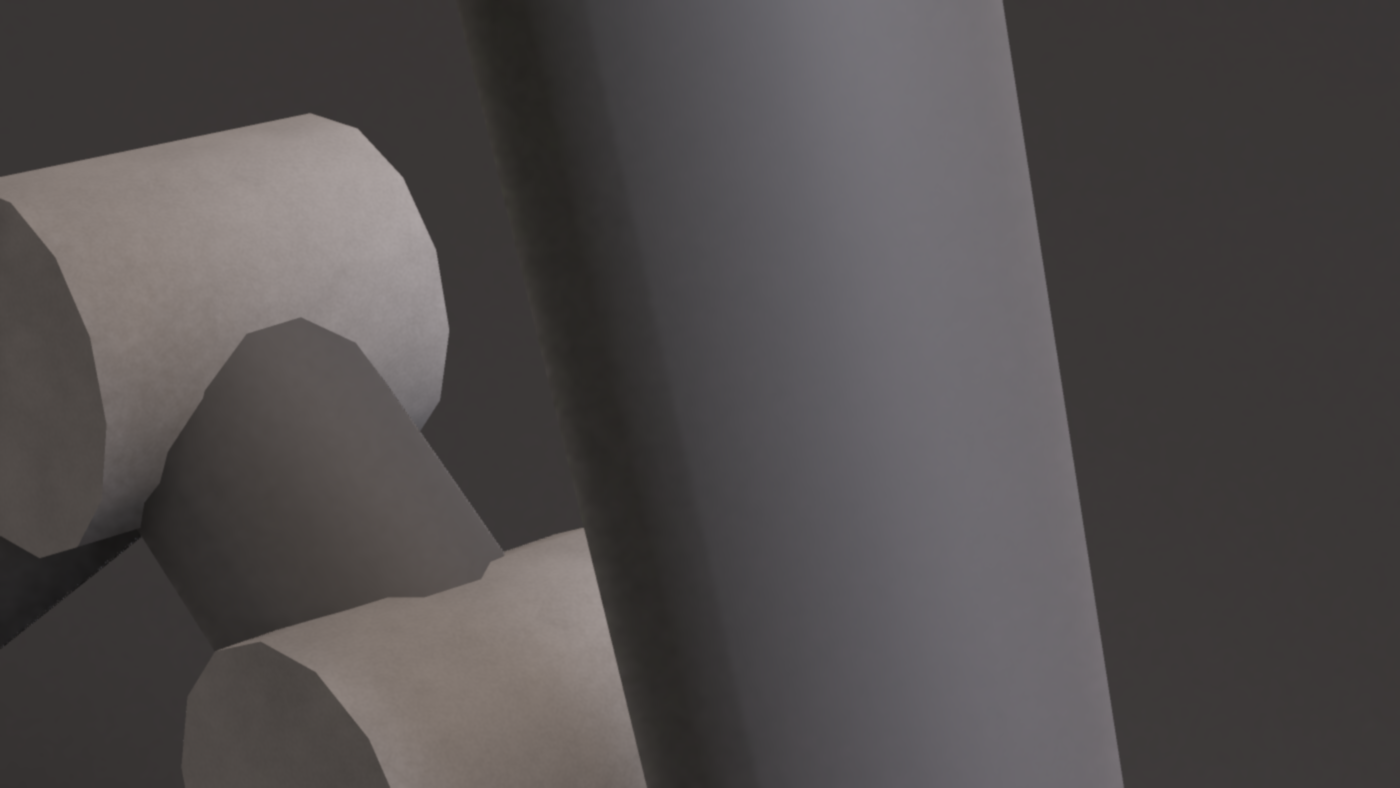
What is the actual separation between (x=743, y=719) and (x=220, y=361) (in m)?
0.227

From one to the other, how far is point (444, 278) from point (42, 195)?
0.917m

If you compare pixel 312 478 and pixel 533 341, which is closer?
pixel 312 478

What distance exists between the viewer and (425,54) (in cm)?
203.6

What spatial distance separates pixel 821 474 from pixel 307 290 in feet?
0.829

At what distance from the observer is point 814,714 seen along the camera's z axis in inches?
17.14

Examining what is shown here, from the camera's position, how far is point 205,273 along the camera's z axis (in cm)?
62.8

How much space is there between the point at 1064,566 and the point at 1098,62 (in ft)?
5.258

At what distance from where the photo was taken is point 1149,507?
4.043 feet

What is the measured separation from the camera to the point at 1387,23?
6.991ft

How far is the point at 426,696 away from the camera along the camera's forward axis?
22.62 inches

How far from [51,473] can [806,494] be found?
0.269 metres

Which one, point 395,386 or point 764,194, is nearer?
point 764,194

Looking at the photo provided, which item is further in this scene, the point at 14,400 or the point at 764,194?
the point at 14,400

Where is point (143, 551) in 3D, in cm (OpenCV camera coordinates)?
(-23.2, 6.6, 118.7)

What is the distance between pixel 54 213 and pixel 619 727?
0.167 m

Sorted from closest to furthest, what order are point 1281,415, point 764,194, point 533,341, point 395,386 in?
point 764,194 → point 395,386 → point 1281,415 → point 533,341

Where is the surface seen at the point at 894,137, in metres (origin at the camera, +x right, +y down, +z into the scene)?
(0.027, -0.036, 0.399)

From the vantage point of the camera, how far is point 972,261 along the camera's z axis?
0.414 m

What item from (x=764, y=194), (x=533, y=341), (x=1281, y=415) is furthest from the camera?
(x=533, y=341)

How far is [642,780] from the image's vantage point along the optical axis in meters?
0.598

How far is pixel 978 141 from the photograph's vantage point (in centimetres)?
41.0

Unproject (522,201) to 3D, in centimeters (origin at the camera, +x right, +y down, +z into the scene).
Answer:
(-2.6, -2.8, 42.1)
